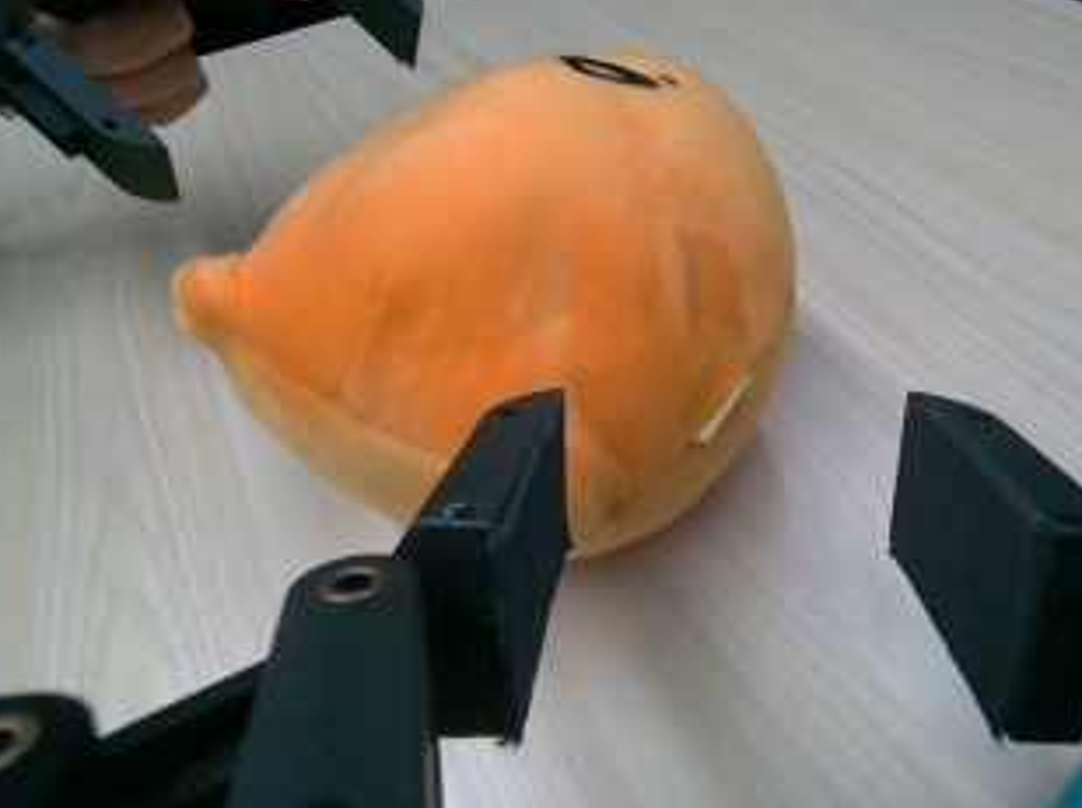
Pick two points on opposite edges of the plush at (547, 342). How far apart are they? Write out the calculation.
True span ≈ 11.0 cm
Edges: (390, 120), (671, 517)
Span in pixels = √((671 - 390)² + (517 - 120)²) = 486 px
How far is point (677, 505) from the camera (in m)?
0.18
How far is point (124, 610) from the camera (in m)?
0.21
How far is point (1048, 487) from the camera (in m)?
0.07
